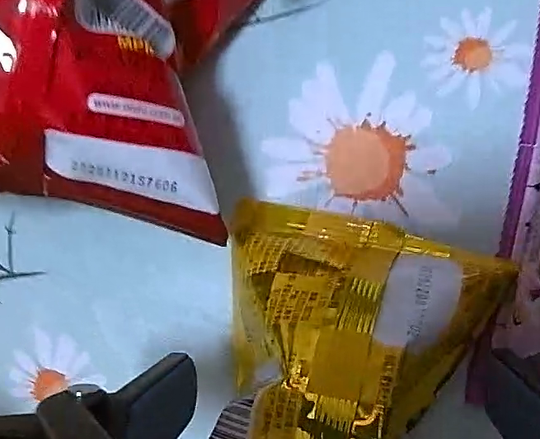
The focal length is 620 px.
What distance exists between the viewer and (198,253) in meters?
0.184

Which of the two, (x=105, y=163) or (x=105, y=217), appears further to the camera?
(x=105, y=217)

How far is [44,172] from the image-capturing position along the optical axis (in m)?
0.135

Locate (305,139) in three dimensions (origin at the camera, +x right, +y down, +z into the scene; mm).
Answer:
(10, -24, 183)

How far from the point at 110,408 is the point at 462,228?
11.0cm

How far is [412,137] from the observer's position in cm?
17.7

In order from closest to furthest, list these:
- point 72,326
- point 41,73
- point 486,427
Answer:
point 41,73
point 486,427
point 72,326

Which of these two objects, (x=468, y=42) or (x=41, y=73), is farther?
(x=468, y=42)

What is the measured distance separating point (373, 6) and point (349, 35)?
0.013 m

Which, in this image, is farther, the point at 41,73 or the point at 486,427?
the point at 486,427

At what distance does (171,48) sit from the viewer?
148mm

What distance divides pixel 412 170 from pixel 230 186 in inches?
2.14

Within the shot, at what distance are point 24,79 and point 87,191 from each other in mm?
29

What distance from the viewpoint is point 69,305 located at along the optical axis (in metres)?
0.189

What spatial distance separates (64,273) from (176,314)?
40mm

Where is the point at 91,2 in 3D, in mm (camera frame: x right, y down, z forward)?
(-42, -50, 133)

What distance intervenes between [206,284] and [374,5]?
101mm

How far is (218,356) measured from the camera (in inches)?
7.00

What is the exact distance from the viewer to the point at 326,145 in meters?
0.182

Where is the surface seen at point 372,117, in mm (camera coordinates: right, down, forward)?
(30, -30, 180)

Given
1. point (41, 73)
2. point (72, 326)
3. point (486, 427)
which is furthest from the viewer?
point (72, 326)

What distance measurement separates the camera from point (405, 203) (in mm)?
175

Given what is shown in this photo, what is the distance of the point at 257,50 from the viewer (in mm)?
190
